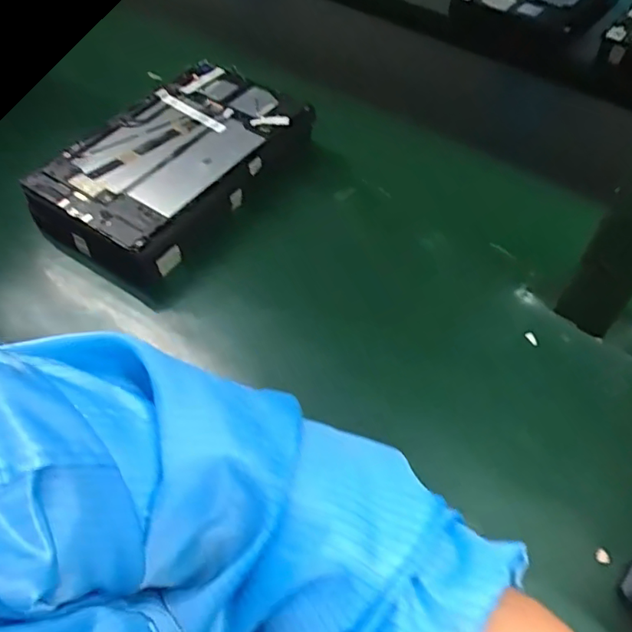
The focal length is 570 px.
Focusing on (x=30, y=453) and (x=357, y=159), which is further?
(x=357, y=159)

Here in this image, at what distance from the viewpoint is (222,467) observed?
0.227 metres

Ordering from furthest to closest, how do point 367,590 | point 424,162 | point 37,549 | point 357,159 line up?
point 424,162 > point 357,159 > point 367,590 > point 37,549

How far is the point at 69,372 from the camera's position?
243mm

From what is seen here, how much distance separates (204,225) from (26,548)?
0.329m

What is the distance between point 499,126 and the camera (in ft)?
2.498

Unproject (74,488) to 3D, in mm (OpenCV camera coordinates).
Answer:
(-84, 60, 197)

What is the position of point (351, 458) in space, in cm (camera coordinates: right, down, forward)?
(1.7, 6.8, 27.2)

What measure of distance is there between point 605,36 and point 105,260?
0.634 meters

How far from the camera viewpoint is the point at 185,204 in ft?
1.496

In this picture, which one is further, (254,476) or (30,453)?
(254,476)

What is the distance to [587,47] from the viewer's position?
2.296 ft

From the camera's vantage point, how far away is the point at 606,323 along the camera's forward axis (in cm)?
42.5

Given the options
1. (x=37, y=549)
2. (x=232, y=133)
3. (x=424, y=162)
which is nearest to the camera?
(x=37, y=549)

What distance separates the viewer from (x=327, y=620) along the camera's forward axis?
0.225 m

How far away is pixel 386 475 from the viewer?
0.261 m

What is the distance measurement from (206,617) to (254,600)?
25 mm

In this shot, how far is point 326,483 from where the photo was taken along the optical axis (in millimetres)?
252

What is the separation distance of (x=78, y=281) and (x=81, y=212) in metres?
0.063

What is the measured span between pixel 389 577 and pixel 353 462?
58 millimetres

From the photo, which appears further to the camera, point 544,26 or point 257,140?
point 544,26

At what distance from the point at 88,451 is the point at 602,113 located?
787 millimetres

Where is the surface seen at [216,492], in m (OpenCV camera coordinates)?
(-0.040, 0.071, 0.228)
